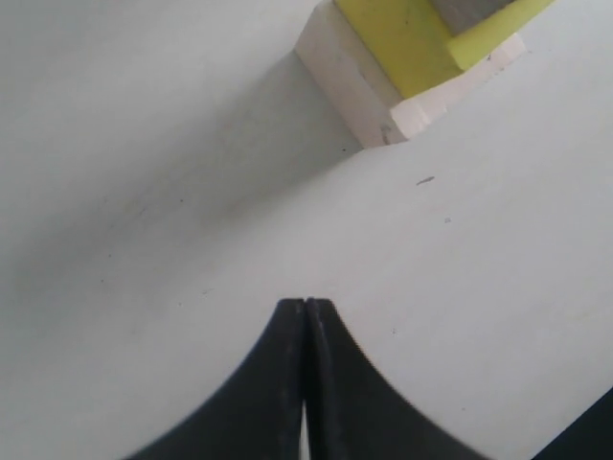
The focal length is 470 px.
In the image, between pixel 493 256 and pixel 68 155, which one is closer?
pixel 68 155

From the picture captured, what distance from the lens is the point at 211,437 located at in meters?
0.062

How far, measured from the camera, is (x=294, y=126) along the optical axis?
11.95 inches

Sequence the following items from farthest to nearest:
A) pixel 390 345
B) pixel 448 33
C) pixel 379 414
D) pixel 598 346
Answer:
1. pixel 598 346
2. pixel 390 345
3. pixel 448 33
4. pixel 379 414

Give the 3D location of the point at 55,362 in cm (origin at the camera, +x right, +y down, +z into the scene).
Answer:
(-15.2, 9.4, 29.1)

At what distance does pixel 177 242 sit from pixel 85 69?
0.116 metres

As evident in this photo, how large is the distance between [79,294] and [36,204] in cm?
5.9

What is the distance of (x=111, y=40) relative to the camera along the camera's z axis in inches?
11.15

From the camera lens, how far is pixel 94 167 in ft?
0.939

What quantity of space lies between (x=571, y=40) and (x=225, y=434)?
361 mm

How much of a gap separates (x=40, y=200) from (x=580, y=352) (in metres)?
0.380

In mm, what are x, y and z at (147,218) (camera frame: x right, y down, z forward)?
(-97, 6, 293)

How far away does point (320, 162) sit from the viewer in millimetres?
308

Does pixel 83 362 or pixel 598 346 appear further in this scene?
pixel 598 346

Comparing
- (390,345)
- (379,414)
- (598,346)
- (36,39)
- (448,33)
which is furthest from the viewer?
(598,346)

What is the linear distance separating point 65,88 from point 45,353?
0.524ft

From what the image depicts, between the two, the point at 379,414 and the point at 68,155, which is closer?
the point at 379,414

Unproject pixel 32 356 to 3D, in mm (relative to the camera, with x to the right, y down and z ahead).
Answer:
(-165, 89, 288)

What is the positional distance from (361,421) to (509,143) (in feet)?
0.990

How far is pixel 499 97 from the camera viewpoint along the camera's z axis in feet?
1.064

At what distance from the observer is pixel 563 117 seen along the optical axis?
1.091 feet

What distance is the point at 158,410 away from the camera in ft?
0.993

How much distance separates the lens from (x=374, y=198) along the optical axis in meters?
0.315
